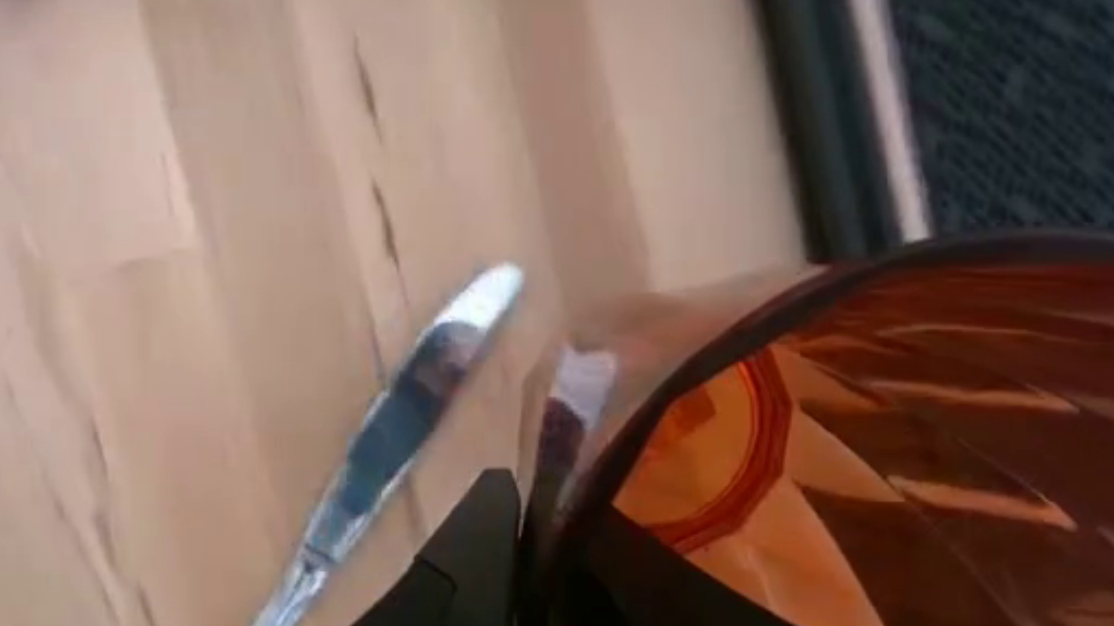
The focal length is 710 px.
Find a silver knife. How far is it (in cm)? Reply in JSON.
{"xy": [400, 422], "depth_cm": 21.7}
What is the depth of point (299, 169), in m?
0.21
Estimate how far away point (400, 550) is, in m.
0.22
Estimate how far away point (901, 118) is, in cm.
22.3
